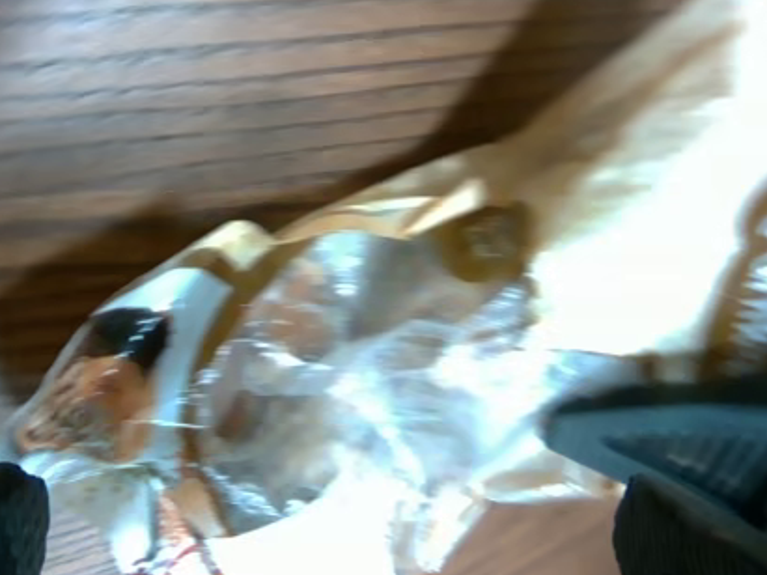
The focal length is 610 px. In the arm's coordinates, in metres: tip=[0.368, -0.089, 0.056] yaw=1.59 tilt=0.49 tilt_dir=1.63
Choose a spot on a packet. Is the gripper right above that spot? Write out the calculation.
Packet: at (278, 420)
Going straight down, the gripper lands at: (237, 378)
Offset right in the image: about 0.008 m
Offset up in the image: about -0.012 m
Image right, in the arm's axes = (cos(yaw), sin(yaw)) = (cos(1.59), sin(1.59)) = (-0.019, 1.000)
Image up, in the arm's axes = (-sin(yaw), cos(yaw)) = (-1.000, -0.019)
Move = offset right * image right + offset up * image up = 0.008 * (-0.019, 1.000) + (-0.012) * (-1.000, -0.019) = (0.012, 0.008) m
New position = tip + move = (0.368, -0.089) + (0.012, 0.008) = (0.380, -0.081) m
Distance to move = sqrt(0.012^2 + 0.008^2) = 0.014 m
Lined up (within 0.02 m)? 0.014 < 0.02, so yes
